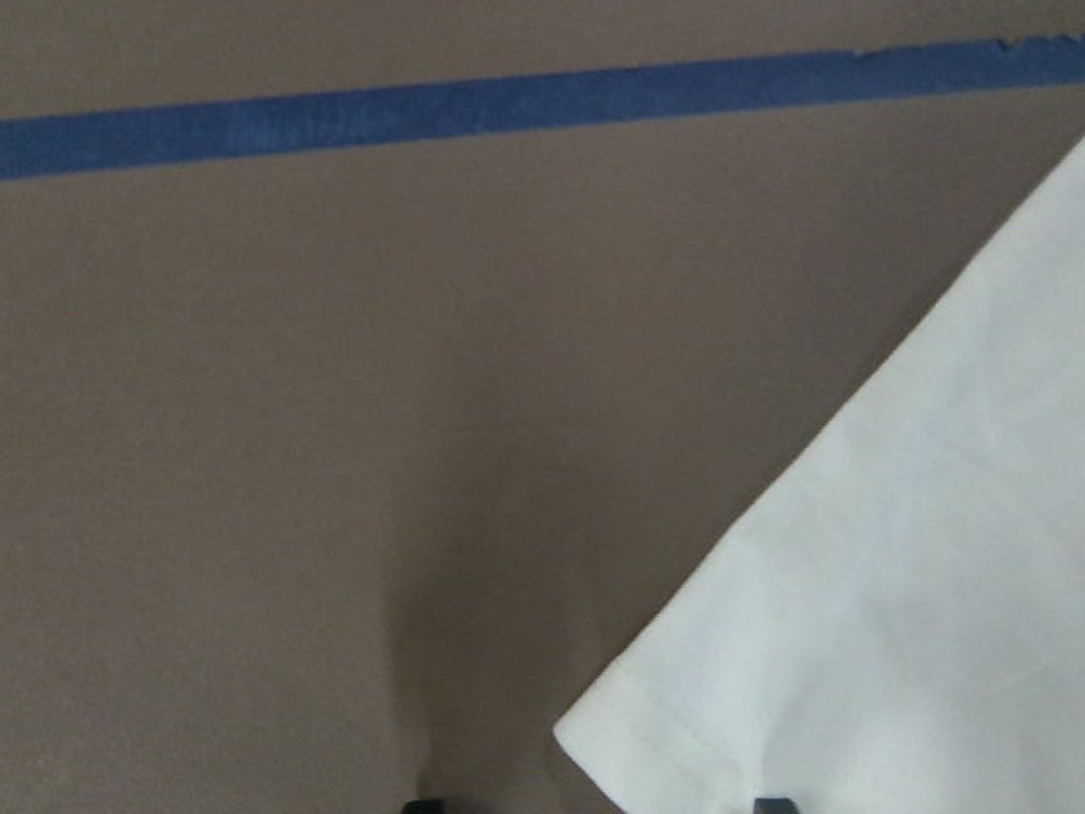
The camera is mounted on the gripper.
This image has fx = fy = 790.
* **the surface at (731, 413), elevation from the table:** 0.000 m.
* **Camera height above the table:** 0.150 m.
